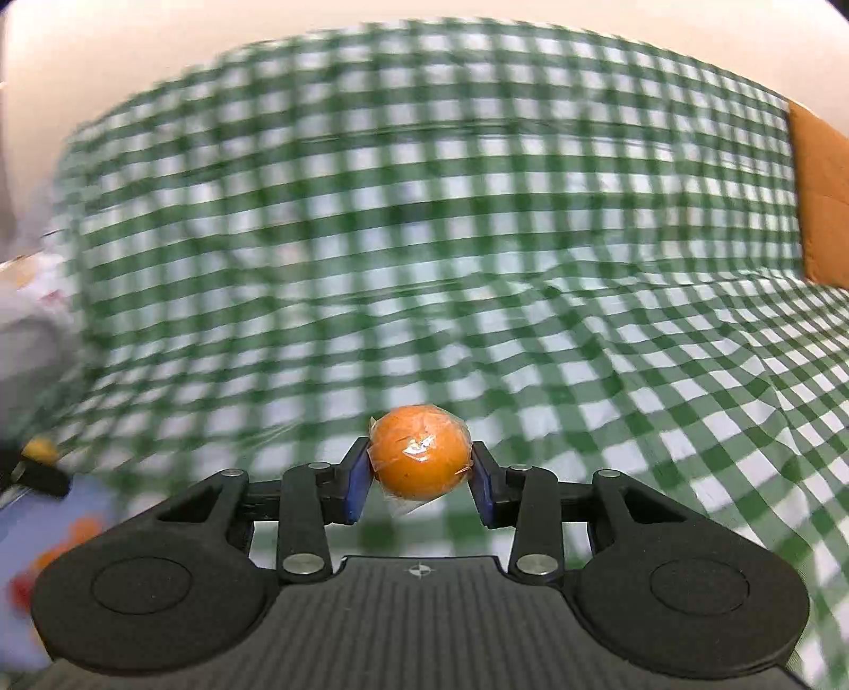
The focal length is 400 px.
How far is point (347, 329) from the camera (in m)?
0.461
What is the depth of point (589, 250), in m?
0.538
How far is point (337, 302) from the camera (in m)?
0.515
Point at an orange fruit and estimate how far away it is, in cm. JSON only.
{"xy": [419, 451], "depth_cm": 11.6}
